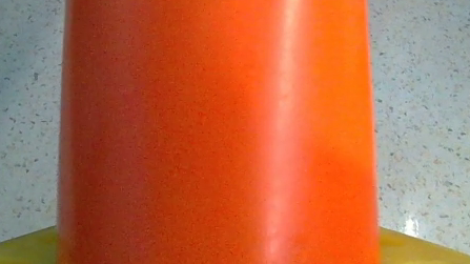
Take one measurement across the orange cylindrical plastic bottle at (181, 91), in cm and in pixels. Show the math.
True size ≈ 4.4 cm
Edge pixels: (63, 91), (370, 91)
Apparent size = 370 − 63 = 307 px
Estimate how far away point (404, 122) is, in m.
0.317
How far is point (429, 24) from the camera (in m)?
0.380
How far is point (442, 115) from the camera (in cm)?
32.4
